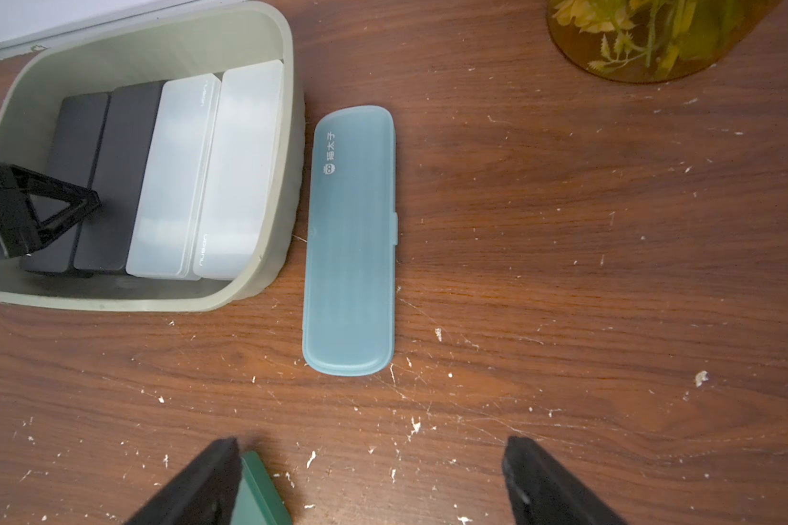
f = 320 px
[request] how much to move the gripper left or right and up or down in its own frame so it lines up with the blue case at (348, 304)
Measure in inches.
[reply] 0.2 inches left, 1.8 inches down
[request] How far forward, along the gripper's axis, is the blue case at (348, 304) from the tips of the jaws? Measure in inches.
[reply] 6.1 inches
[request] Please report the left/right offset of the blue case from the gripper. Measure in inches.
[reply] 0.2 inches left
